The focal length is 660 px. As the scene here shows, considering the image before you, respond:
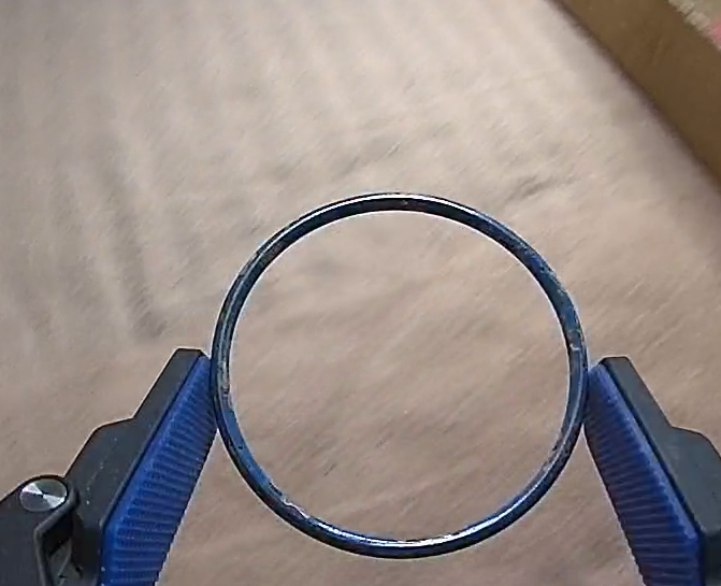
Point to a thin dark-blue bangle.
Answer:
(399, 203)

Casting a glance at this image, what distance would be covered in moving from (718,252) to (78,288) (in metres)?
0.244

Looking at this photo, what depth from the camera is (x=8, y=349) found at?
199 mm

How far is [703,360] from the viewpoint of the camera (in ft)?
0.714

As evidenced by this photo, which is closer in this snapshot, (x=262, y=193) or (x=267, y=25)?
(x=262, y=193)

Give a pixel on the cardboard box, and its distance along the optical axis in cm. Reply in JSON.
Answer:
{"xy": [704, 84], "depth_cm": 23.5}

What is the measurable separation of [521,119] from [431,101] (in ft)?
0.130

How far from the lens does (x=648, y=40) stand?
0.254 metres

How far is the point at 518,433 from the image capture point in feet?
0.662

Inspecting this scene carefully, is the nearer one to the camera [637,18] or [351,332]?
[351,332]

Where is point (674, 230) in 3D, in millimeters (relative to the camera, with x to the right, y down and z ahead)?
(126, -22, 245)

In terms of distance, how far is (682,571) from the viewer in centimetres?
7.2

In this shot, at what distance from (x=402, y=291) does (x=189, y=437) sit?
0.419 feet

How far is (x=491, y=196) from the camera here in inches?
9.71

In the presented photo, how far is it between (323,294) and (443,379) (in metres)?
0.048

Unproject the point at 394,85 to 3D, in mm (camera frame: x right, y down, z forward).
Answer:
(14, -88, 272)

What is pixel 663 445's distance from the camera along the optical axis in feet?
0.292

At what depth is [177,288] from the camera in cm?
21.7

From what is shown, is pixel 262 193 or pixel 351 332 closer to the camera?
pixel 351 332
